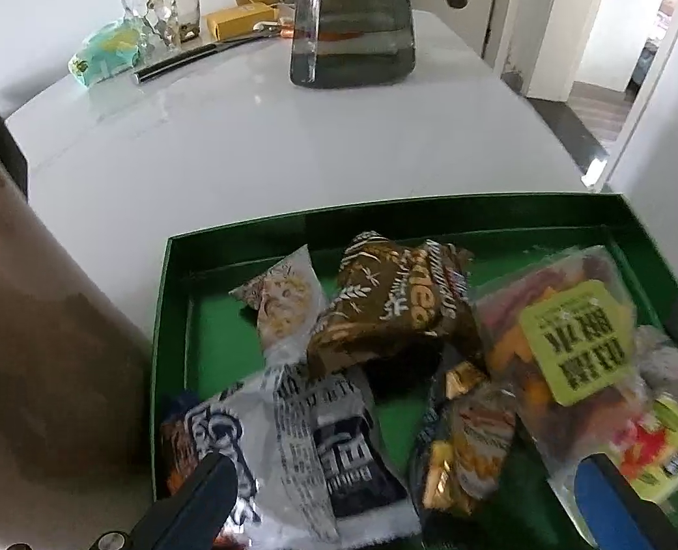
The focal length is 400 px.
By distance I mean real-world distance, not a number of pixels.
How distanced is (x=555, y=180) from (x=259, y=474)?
0.992ft

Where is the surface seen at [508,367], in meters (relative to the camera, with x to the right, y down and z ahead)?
(0.065, 0.035, 0.141)

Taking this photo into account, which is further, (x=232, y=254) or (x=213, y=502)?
(x=232, y=254)

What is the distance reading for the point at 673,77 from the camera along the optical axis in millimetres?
855

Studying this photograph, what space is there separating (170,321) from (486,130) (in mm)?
300

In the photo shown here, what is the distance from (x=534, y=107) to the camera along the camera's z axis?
1876 mm

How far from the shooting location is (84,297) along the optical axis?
0.144 m

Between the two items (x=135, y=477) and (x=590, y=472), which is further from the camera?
(x=135, y=477)

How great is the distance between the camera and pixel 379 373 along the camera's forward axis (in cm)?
19.3

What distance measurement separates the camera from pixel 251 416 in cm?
13.8

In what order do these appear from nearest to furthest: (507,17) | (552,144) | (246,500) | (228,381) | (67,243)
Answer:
(246,500), (228,381), (67,243), (552,144), (507,17)

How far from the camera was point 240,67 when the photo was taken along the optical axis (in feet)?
1.452

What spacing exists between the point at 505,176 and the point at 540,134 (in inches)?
3.62

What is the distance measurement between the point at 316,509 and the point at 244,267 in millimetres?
154

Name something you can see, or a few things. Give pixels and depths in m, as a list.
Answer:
- yellow label (569,345): 0.127 m
- gold packet (466,456): 0.133 m
- white-and-blue bag (309,461): 0.136 m
- brown biscuit pack (393,306): 0.166 m

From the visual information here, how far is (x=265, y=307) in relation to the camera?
191 mm

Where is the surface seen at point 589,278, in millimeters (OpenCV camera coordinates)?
(99, -2, 137)

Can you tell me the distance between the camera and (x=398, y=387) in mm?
188
